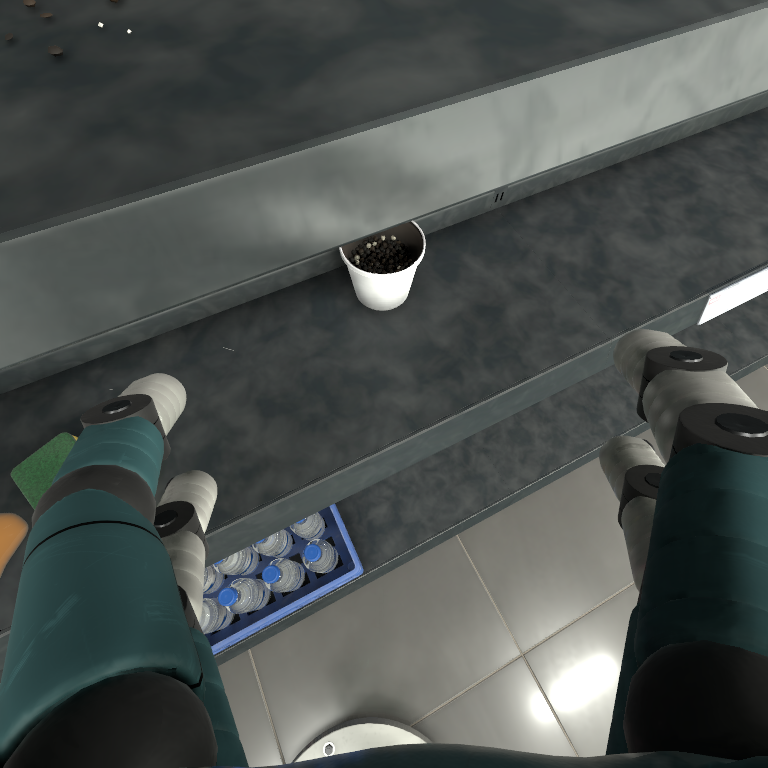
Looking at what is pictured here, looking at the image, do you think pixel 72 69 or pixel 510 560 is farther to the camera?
pixel 510 560

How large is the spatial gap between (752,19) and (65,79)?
30.9 cm

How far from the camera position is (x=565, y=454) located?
1.119 m

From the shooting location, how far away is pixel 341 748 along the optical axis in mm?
911

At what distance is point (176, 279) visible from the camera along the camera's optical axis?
0.153m

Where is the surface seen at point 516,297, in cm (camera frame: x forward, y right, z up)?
(57.3, 18.4, 12.0)

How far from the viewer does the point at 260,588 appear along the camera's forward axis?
0.878 meters

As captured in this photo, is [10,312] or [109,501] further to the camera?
[10,312]

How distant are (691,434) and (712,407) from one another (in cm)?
1.1

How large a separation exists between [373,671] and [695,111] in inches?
46.35

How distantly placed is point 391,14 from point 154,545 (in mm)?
238

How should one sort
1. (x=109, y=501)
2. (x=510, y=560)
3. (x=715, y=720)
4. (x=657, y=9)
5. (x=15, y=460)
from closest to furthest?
(x=715, y=720) < (x=109, y=501) < (x=657, y=9) < (x=15, y=460) < (x=510, y=560)

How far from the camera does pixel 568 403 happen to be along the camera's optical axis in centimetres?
118.5

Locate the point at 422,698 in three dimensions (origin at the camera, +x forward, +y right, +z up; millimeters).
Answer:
(989, 92, -752)

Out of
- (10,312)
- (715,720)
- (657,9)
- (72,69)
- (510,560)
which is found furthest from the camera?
(510,560)

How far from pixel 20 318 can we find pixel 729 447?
19.5cm

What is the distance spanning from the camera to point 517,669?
3.329 feet

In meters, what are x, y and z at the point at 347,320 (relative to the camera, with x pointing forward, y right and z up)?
(0.554, -0.049, 0.085)

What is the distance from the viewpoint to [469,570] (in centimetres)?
111.2

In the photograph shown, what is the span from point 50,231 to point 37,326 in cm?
3.3

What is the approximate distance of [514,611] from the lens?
106.9 cm

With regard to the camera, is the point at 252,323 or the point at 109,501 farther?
the point at 252,323

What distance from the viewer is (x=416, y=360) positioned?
528 mm
